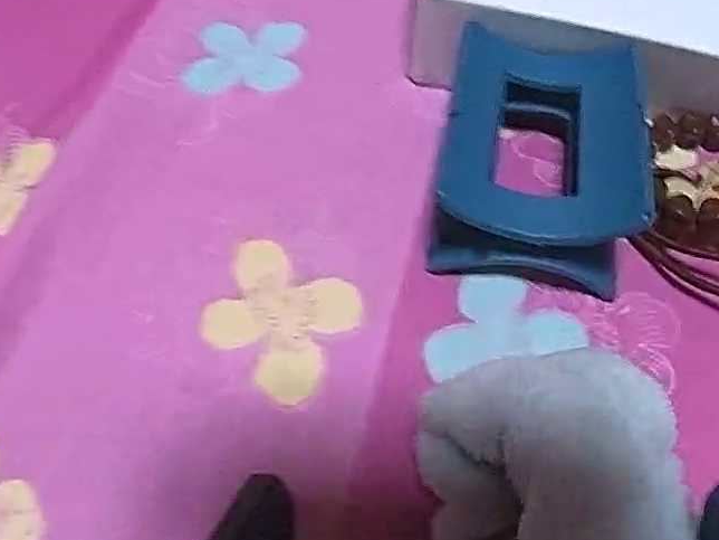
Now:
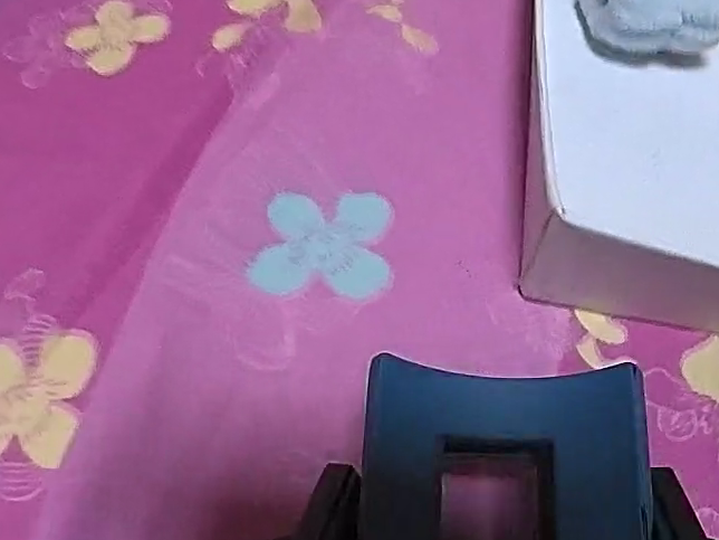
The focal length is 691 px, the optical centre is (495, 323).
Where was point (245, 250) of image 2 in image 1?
[182, 63]
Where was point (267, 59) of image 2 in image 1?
out of view
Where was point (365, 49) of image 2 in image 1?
out of view
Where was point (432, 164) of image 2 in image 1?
out of view
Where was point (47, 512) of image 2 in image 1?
out of view
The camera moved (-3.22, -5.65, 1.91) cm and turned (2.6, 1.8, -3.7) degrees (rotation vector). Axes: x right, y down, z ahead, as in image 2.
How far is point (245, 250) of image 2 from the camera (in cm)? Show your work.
Same point in image 1: (182, 63)
Lens distortion: too large to triangulate
Estimated depth ≈ 16.4 cm
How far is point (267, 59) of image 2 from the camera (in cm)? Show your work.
Same point in image 1: out of view, so can't triangulate
Estimated depth ≈ 19.9 cm
